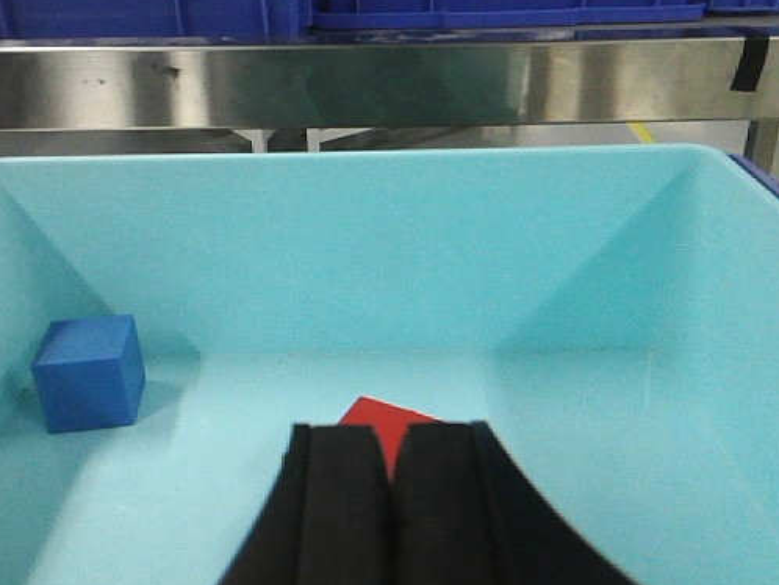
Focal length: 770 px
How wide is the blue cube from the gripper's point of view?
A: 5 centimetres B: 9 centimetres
A
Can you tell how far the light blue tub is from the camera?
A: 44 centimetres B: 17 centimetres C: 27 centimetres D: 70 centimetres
C
